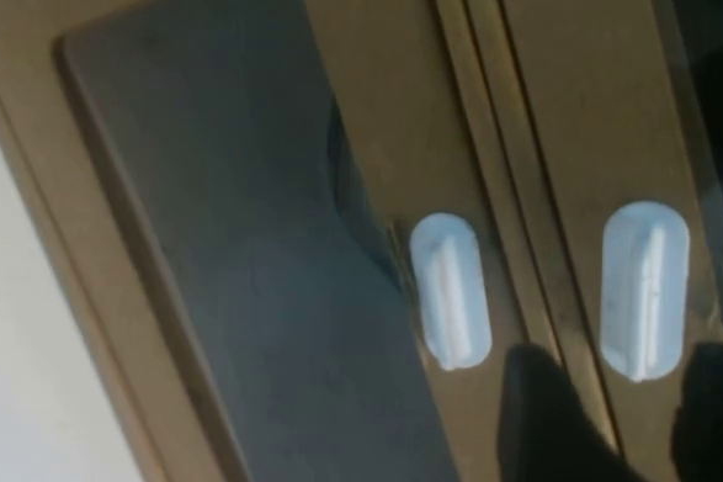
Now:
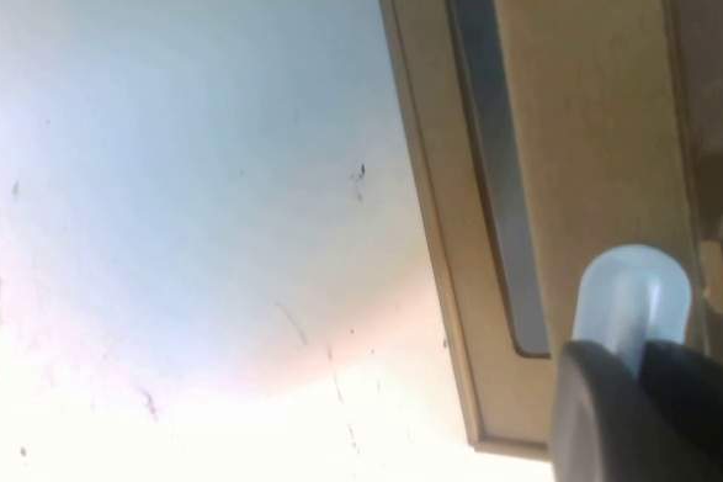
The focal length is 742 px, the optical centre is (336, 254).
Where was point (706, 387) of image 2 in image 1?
on the gripper
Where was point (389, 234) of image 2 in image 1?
[49, 470]
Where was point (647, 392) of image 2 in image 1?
on the gripper
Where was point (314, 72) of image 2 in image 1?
out of view
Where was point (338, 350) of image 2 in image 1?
out of view
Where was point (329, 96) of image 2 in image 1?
out of view
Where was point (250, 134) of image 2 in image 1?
out of view
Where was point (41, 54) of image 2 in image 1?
out of view
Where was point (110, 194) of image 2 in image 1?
out of view
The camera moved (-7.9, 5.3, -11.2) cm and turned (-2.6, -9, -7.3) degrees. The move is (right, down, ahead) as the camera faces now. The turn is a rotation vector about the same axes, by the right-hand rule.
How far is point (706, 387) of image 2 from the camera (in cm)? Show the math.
In image 1: it moves with the camera, so can't triangulate
Estimated depth ~ 9.7 cm
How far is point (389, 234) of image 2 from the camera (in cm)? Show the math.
In image 1: (49, 470)
Lens distortion: small
Without the rotation = (49, 470) rotated by (2.6, 9, 7.3) degrees = (157, 396)
Shift in x = 157 - 389 = -232 px
Pixels from centre = 157 - 336 = -179 px
Depth = (focal length * move right - pixels from centre * move ahead) / shift = (742 * (-7.9) - (-179) * (-11.2)) / (-232) = (-5861.8 - 2004.8) / (-232) = -7866.6 / (-232) = 33.9 cm
